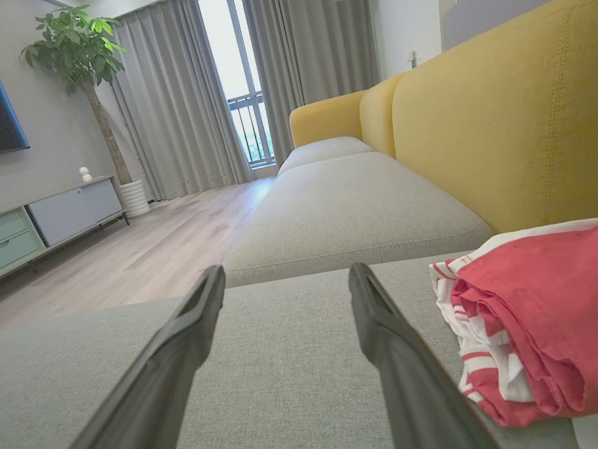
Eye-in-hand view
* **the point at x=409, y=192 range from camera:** 0.762 m
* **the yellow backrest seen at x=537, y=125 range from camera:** 0.481 m
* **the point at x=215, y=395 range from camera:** 0.240 m
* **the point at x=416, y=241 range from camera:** 0.560 m
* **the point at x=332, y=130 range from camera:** 2.683 m
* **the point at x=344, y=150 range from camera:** 1.755 m
